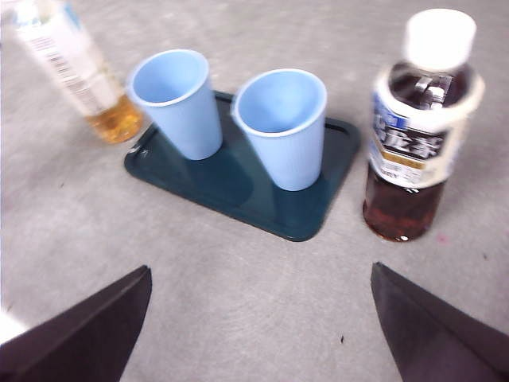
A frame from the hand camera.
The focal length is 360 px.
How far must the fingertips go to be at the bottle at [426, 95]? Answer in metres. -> 0.151 m in a straight line.
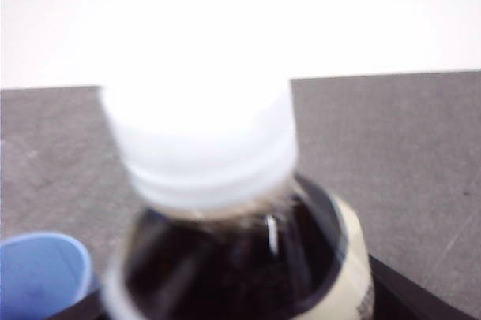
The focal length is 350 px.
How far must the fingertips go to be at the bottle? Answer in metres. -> 0.057 m in a straight line.
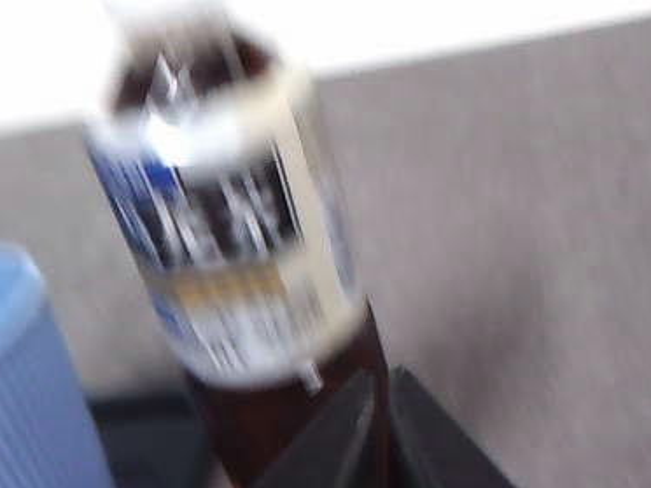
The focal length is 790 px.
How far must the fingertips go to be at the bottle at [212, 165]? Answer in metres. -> 0.077 m in a straight line.
